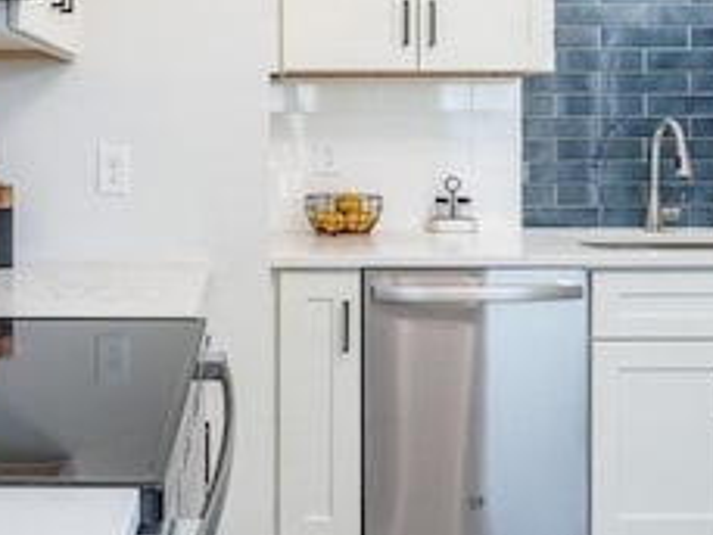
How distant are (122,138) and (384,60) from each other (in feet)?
3.09

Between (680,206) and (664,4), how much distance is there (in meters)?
0.65

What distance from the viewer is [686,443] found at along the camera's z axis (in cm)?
304

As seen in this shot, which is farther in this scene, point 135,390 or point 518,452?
point 518,452

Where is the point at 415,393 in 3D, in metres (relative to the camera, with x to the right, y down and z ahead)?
(0.14, 0.32, 2.92)

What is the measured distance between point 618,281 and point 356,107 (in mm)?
961

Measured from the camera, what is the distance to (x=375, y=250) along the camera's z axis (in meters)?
2.99

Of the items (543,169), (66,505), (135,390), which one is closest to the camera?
(66,505)

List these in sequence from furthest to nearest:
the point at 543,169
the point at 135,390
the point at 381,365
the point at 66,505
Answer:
the point at 543,169, the point at 381,365, the point at 135,390, the point at 66,505

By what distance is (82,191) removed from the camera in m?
2.47

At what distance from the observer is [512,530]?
3007mm

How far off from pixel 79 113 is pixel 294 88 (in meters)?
1.01

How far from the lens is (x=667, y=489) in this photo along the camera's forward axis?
3.05m

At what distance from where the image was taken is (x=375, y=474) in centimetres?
294

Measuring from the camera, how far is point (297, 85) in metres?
3.33

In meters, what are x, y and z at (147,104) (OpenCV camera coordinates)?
(-0.50, -0.39, 2.48)

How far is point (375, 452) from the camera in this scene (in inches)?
115

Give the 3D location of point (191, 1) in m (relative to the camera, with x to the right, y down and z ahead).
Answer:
(-0.39, -0.63, 2.47)

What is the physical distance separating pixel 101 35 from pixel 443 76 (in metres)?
1.18

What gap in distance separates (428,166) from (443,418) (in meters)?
0.88

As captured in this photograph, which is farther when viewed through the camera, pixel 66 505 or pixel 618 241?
pixel 618 241

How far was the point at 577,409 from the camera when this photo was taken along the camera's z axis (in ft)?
9.81

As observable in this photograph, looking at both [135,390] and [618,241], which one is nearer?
[135,390]
